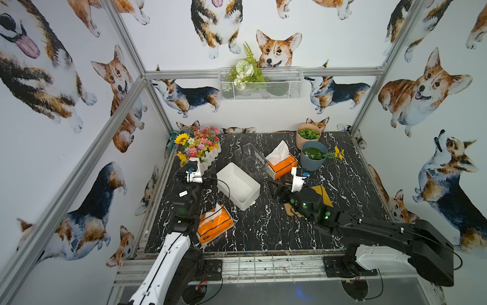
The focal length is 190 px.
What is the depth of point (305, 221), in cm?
87.8
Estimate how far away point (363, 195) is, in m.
0.966
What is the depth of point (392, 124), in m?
0.942
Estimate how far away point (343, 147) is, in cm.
117.1
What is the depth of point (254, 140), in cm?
120.6
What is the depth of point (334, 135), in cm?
124.4
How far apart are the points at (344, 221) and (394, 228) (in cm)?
12.3
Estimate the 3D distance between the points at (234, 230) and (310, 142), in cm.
59.8
